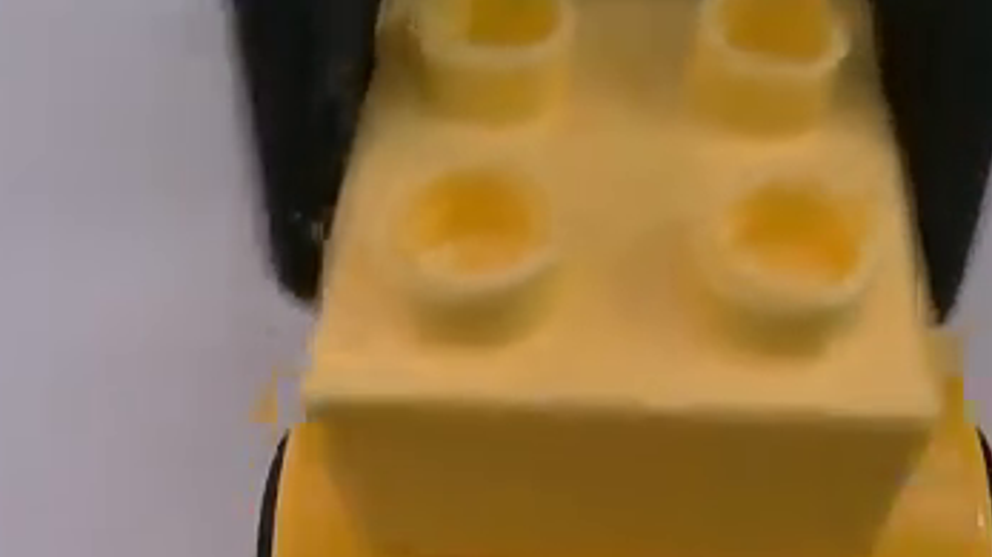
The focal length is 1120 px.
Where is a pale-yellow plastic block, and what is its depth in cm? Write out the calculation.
Location: (627, 312)
Edge pixels: (327, 259), (915, 271)
Span in pixels = √((915 − 327)² + (271 − 259)²) = 588 px
Actual span ≈ 3.2 cm
Distance = focal length × actual span ÷ span in pixels = 1120 × 3.2 ÷ 588 = 6.1 cm
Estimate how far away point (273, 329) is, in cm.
13.8
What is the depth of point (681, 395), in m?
0.057
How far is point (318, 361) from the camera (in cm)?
5.7
